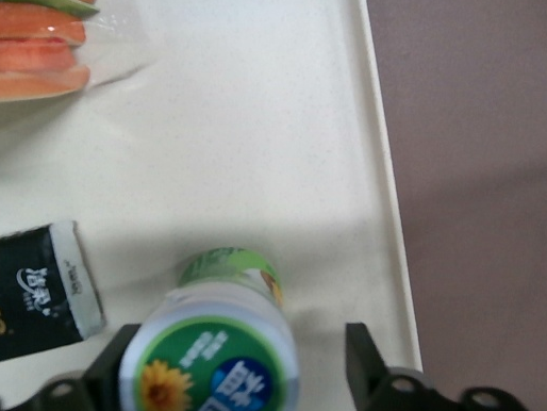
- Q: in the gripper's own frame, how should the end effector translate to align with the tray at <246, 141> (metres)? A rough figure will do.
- left 0.00m; up 0.07m
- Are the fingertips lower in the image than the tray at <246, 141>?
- yes
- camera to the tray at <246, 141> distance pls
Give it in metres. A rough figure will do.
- 0.20m
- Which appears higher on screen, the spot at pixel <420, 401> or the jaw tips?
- the jaw tips
